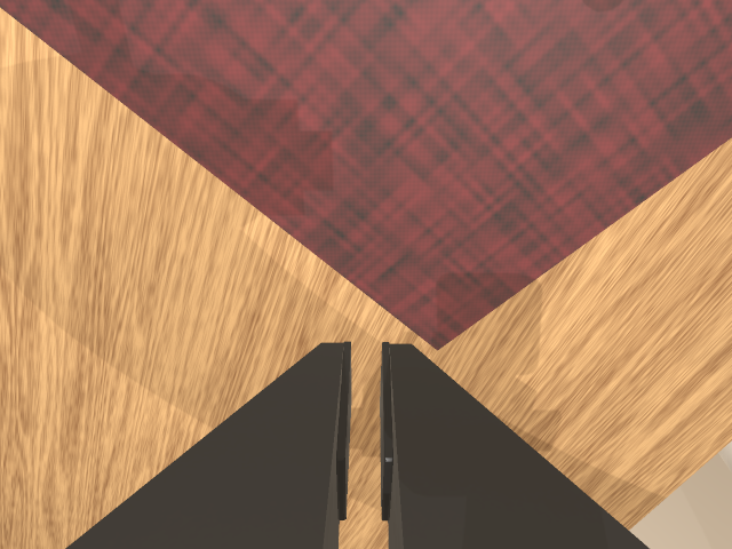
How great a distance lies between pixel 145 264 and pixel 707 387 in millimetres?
318

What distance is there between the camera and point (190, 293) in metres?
0.264

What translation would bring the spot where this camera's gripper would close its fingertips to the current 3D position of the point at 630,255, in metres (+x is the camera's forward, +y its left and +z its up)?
(0.145, -0.129, 0.030)

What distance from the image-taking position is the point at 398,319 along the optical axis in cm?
27.5

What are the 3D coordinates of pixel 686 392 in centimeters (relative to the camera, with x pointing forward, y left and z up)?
(30.9, -18.8, -7.0)

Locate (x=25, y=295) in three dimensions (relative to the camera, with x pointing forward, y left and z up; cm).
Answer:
(26.4, 17.0, -1.1)

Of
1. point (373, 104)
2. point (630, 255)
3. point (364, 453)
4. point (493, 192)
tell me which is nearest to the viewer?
point (373, 104)

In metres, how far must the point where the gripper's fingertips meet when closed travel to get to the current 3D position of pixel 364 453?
0.244

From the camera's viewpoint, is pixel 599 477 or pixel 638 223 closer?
pixel 638 223

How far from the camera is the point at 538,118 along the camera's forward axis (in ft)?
0.713

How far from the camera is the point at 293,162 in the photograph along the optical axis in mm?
226

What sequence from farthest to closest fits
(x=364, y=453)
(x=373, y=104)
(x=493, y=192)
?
1. (x=364, y=453)
2. (x=493, y=192)
3. (x=373, y=104)

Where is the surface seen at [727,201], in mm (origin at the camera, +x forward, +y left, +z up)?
(240, -165, 33)

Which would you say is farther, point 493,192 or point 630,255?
point 630,255

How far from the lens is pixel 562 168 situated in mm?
230

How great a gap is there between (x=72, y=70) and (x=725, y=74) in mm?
257

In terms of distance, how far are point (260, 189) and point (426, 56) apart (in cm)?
8.9

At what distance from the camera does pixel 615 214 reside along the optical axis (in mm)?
242

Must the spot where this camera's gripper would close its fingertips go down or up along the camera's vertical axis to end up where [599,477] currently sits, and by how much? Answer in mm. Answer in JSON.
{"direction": "down", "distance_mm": 116}

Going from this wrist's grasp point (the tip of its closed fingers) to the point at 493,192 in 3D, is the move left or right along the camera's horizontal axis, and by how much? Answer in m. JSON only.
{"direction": "right", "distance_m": 0.057}

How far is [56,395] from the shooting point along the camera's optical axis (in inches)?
11.91

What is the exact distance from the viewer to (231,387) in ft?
0.988

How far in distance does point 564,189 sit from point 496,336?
0.088 metres

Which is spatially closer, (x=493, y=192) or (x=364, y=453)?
(x=493, y=192)

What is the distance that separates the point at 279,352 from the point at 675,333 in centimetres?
21.4

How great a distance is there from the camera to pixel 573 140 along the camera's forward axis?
0.223 m

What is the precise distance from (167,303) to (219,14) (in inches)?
5.55
